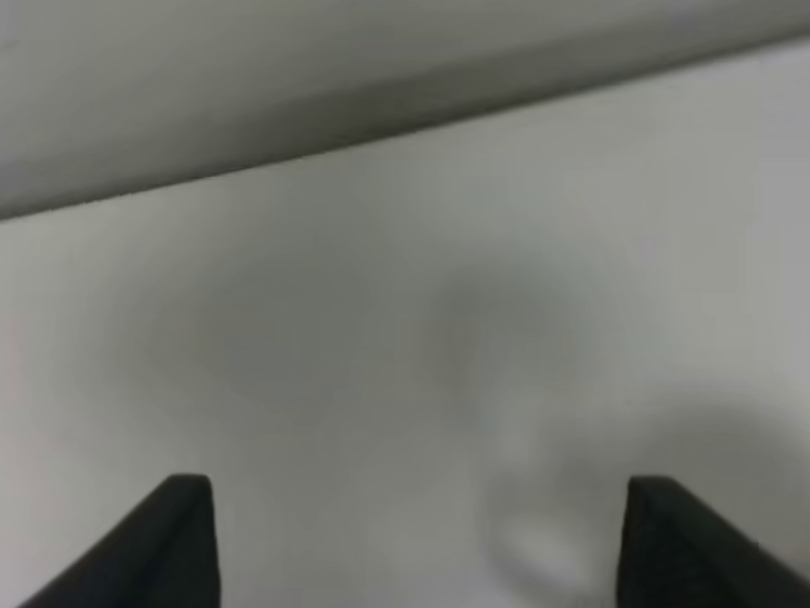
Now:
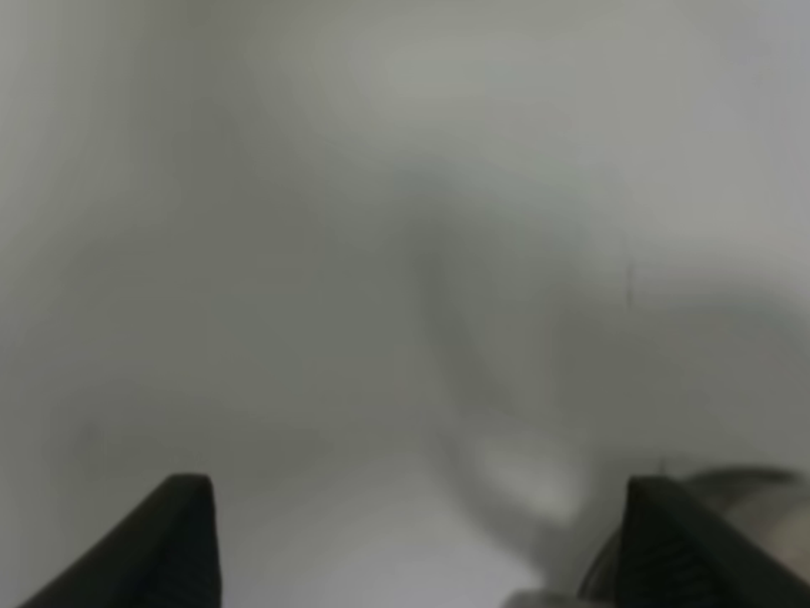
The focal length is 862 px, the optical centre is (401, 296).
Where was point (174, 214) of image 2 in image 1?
[288, 429]
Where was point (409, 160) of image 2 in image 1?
[447, 356]
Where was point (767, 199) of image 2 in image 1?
[740, 329]
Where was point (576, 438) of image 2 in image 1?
[612, 548]
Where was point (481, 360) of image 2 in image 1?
[525, 498]
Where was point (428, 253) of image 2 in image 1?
[471, 423]
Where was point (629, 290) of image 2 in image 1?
[635, 423]
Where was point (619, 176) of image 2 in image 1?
[611, 335]
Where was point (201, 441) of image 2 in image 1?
[328, 591]
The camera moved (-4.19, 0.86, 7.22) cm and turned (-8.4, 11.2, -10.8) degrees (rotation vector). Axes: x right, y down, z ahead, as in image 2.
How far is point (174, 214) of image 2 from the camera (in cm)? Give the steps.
Match in image 1: (288, 429)
Lens distortion: small
Corrected for the turn = (288, 429) rotated by (8.4, -11.2, 10.8) degrees = (100, 265)
Shift in x = 100 − 174 = -74 px
Pixels from centre = 100 − 401 = -301 px
Depth = (focal length × move right − pixels from centre × move ahead) / shift = (862 × (-4.19) − (-301) × 7.22) / (-74) = (-3611.78 − (-2173.22)) / (-74) = -1438.56 / (-74) = 19.4 cm
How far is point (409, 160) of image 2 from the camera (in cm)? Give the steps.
Match in image 1: (447, 356)
Lens distortion: small
Corrected for the turn = (447, 356) rotated by (8.4, -11.2, 10.8) degrees = (278, 221)
Shift in x = 278 − 409 = -131 px
Pixels from centre = 278 − 401 = -123 px
Depth = (focal length × move right − pixels from centre × move ahead) / shift = (862 × (-4.19) − (-123) × 7.22) / (-131) = (-3611.78 − (-888.06)) / (-131) = -2723.72 / (-131) = 20.8 cm
